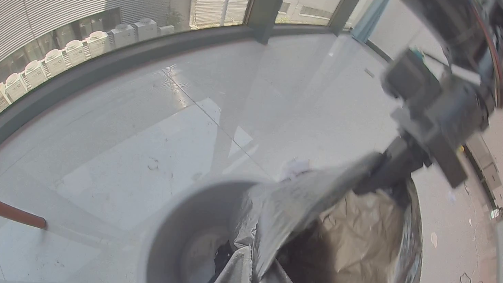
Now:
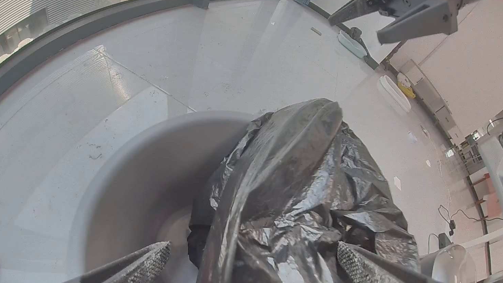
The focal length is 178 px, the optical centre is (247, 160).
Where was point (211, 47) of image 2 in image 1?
[264, 85]
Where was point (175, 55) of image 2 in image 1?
[231, 90]
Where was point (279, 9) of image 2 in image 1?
[335, 47]
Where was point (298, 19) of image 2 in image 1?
[353, 58]
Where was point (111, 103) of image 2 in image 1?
[172, 126]
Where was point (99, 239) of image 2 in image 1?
[159, 239]
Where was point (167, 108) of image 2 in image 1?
[217, 139]
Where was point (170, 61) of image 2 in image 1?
[226, 96]
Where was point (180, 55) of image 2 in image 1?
[236, 90]
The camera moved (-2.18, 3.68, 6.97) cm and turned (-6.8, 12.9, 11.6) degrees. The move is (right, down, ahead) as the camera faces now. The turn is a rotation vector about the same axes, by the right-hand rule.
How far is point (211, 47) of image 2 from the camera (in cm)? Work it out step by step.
In image 1: (264, 85)
Lens distortion: too large to triangulate
Estimated depth ≈ 59.8 cm
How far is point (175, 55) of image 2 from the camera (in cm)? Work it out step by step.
In image 1: (231, 90)
Lens distortion: too large to triangulate
Estimated depth ≈ 50.7 cm
